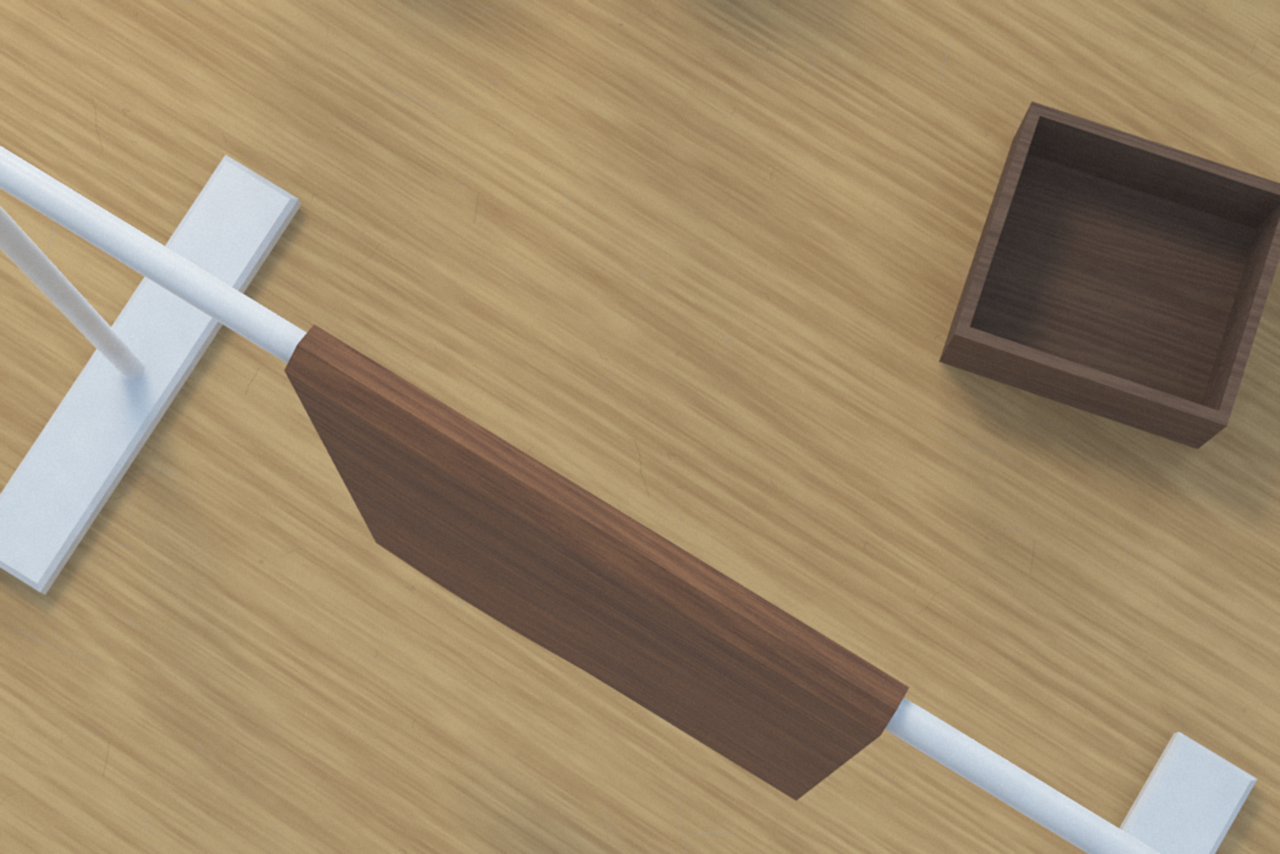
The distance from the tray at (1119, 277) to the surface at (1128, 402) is 58 mm.
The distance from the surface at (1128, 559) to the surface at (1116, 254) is 106 mm.
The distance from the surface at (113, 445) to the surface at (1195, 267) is 376 mm.
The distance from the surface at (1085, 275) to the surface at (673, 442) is 154 mm.
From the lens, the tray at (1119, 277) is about 929 mm away.
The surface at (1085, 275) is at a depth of 929 mm.
